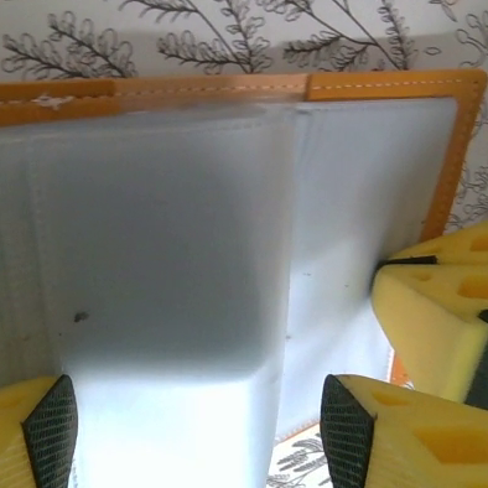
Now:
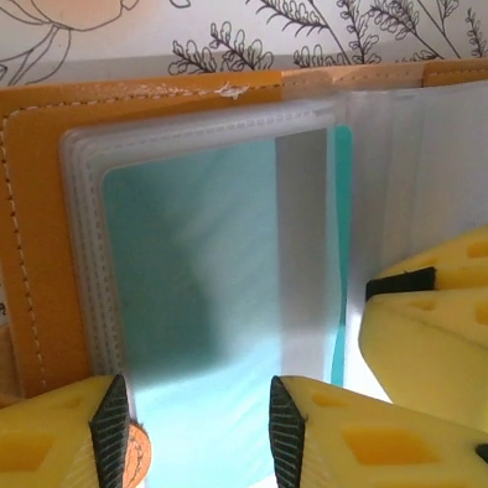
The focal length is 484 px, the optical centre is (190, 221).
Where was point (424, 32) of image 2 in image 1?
[322, 12]
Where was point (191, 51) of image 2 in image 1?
[27, 45]
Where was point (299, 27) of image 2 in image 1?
[160, 13]
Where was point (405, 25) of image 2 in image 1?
[297, 5]
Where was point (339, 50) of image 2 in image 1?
[215, 35]
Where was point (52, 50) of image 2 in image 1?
out of view
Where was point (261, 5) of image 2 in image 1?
out of view
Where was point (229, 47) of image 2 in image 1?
[75, 39]
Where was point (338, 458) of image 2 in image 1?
on the gripper
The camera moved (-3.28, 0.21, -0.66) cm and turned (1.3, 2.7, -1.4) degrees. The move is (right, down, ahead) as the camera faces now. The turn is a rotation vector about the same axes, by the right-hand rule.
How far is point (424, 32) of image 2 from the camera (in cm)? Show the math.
Same point in image 1: (322, 12)
Lens distortion: small
Corrected for the turn = (322, 12) rotated by (-1.3, -2.7, 1.4) degrees = (301, 30)
Parallax in x = 301 - 424 = -123 px
Pixels from centre = 301 - 190 = 111 px
Depth = (focal length * move right - pixels from centre * move ahead) / parallax = (484 * (-3.28) - 111 * (-0.66)) / (-123) = (-1587.52 - (-73.26)) / (-123) = -1514.26 / (-123) = 12.3 cm
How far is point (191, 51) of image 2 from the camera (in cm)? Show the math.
Same point in image 1: (27, 45)
Lens distortion: small
Corrected for the turn = (27, 45) rotated by (-1.3, -2.7, 1.4) degrees = (7, 50)
Parallax in x = 7 - 191 = -184 px
Pixels from centre = 7 - 190 = -183 px
Depth = (focal length * move right - pixels from centre * move ahead) / parallax = (484 * (-3.28) - (-183) * (-0.66)) / (-184) = (-1587.52 - 120.78) / (-184) = -1708.3 / (-184) = 9.3 cm
